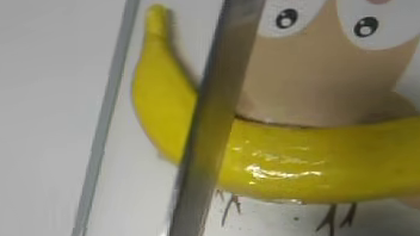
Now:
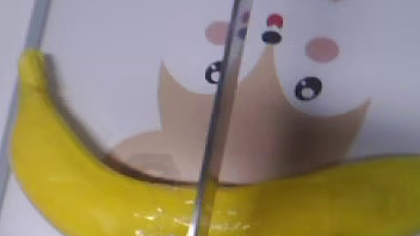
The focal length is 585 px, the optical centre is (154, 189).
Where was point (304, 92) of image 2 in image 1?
[363, 30]
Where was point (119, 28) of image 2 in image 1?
out of view
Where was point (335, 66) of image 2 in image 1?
[391, 5]
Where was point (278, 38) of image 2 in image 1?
out of view
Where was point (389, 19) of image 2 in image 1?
out of view
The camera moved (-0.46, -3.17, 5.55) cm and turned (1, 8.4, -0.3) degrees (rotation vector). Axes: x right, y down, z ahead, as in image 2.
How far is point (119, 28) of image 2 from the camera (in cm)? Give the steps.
Match in image 1: out of view, so can't triangulate
Estimated depth: about 28.4 cm
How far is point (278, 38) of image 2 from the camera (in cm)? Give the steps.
Match in image 1: out of view, so can't triangulate
Estimated depth: about 26.3 cm
